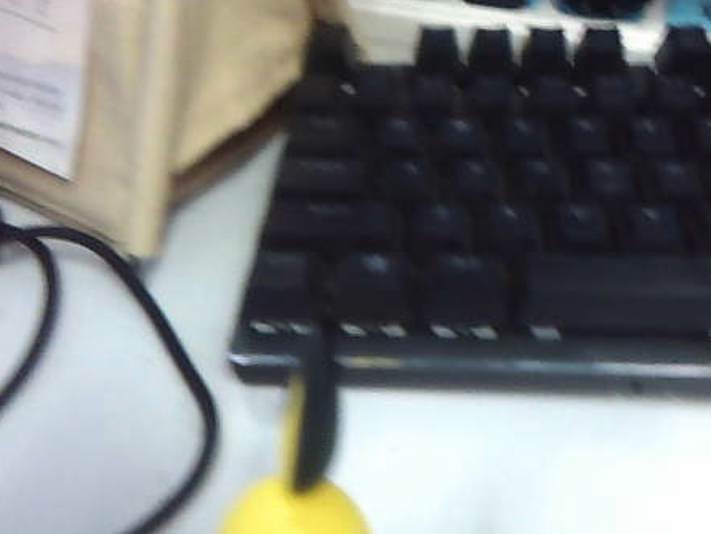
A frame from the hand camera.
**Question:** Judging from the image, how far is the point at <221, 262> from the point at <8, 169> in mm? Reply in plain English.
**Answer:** Going straight from the point at <221, 262> to the point at <8, 169> covers 73 mm.

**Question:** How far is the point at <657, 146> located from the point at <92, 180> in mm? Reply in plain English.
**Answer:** The segment joining the point at <657, 146> and the point at <92, 180> has a length of 168 mm.

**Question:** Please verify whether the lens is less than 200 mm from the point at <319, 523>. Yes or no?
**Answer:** yes

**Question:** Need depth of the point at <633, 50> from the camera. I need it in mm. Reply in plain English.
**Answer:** The depth at the point at <633, 50> is 250 mm.

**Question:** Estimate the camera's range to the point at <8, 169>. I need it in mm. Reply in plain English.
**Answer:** Measured from the camera, the point at <8, 169> is 243 mm away.

